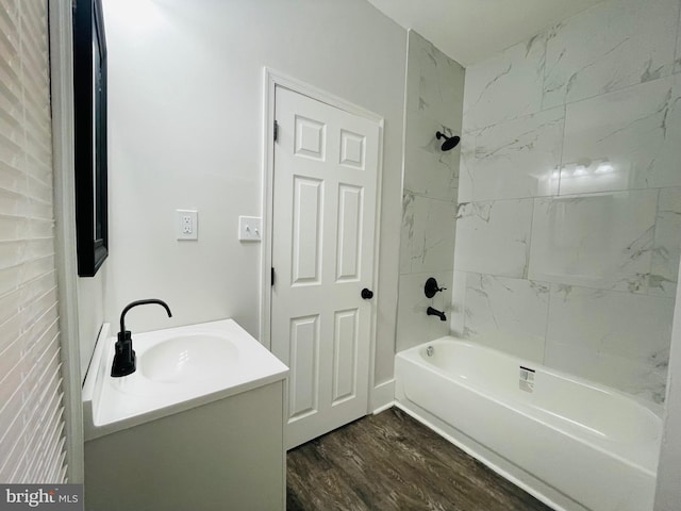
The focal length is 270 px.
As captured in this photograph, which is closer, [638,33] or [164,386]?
[164,386]

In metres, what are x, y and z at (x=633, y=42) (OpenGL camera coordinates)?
(1.66, 1.21, -1.52)

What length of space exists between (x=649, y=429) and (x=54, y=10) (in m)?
2.63

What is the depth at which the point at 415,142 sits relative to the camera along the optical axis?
199 cm

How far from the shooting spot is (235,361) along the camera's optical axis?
100 cm

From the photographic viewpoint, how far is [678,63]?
140 centimetres

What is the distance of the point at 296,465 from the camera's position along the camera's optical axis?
1.47 m

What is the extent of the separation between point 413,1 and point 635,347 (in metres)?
2.41

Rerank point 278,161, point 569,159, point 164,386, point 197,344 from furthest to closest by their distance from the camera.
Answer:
point 569,159, point 278,161, point 197,344, point 164,386

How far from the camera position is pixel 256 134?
4.45 ft

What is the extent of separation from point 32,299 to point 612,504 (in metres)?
2.02

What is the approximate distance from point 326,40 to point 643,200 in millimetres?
1990

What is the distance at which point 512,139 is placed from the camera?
6.61 feet

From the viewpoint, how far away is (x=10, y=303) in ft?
1.16

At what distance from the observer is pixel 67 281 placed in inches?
20.6

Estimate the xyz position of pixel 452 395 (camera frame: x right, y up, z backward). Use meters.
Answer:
(0.69, -0.86, -1.67)

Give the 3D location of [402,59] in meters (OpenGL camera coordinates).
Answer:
(0.43, 1.36, -1.87)

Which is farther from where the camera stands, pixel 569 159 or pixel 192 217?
pixel 569 159

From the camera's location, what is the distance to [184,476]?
0.76m

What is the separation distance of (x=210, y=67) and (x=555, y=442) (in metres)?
2.36

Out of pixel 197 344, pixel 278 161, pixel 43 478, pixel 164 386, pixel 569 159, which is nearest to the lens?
pixel 43 478

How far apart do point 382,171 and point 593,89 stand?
1358 millimetres

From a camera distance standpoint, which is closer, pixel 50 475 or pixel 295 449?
pixel 50 475
